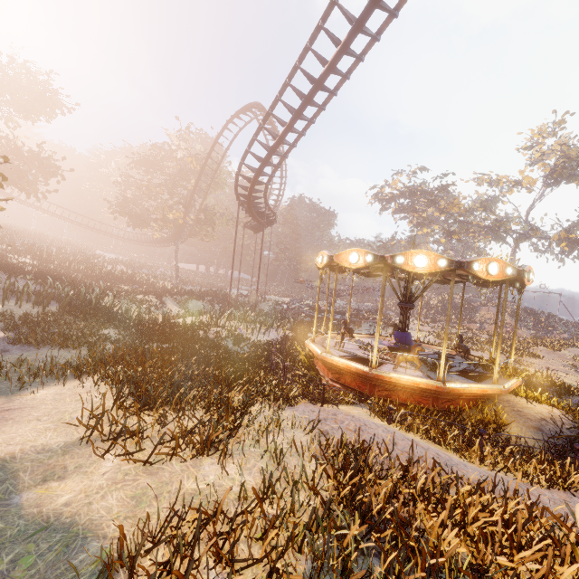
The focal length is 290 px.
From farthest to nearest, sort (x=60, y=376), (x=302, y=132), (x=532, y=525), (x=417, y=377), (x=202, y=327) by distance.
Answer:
(x=302, y=132), (x=202, y=327), (x=417, y=377), (x=60, y=376), (x=532, y=525)

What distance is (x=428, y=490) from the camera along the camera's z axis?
156 inches

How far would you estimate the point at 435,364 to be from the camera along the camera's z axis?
10.5 m

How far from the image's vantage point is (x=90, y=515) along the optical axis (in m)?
2.96

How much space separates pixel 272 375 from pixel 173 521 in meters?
9.04

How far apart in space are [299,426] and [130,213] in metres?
38.8

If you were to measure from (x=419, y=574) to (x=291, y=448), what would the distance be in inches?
85.5

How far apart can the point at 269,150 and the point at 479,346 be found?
69.6ft

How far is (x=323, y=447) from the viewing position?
502cm

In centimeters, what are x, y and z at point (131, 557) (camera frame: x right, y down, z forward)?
(-132, 224, 242)

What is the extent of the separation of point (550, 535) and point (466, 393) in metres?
5.59

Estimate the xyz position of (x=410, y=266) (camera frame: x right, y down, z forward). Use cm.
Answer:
(357, -68, 855)

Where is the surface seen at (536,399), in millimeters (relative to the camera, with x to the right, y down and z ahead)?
(7784, 3471, 9141)

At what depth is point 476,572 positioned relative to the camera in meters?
2.72

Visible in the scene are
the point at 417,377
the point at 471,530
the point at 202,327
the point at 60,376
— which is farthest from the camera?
the point at 202,327

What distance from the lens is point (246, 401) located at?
5.93m

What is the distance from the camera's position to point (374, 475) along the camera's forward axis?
394 centimetres

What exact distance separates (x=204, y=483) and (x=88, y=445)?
1.85 m

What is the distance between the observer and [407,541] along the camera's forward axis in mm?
2789

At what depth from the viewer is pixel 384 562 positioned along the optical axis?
9.32ft

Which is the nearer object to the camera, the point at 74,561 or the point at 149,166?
the point at 74,561

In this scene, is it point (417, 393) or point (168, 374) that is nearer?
point (168, 374)
